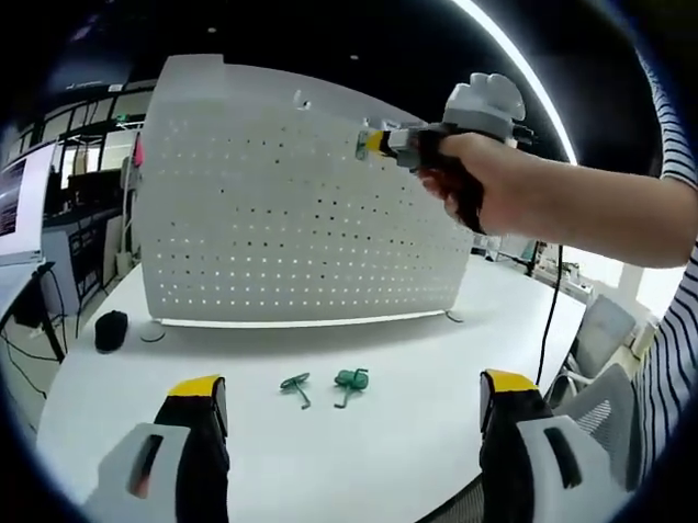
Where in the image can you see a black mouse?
[111,329]

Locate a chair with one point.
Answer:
(596, 349)

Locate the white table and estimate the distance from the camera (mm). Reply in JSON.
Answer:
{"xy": [404, 438], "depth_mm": 214}

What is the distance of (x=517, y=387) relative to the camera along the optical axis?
0.07 meters

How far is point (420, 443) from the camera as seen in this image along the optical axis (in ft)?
0.68

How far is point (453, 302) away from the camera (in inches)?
23.63

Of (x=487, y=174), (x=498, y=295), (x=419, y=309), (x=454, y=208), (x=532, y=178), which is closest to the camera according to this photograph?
(x=532, y=178)

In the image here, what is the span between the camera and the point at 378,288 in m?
0.47

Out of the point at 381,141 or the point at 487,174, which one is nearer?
the point at 487,174

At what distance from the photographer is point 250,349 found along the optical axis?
1.069ft

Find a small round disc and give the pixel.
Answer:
[152, 334]

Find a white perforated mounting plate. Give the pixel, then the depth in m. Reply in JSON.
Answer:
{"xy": [295, 207], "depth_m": 0.350}

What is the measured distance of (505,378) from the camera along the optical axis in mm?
84

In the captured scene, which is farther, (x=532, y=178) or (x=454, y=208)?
(x=454, y=208)

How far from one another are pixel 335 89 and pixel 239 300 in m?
3.11

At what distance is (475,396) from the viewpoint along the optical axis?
0.948 feet

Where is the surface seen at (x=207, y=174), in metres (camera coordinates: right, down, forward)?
(-0.205, -0.128, 0.277)

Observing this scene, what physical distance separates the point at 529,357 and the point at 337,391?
18.55 inches

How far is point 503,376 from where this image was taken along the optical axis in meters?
0.09

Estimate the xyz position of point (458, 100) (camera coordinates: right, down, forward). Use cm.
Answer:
(9.9, -14.9, 15.7)

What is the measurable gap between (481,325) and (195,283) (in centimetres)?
66.9

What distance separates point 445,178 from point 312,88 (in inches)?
119.67
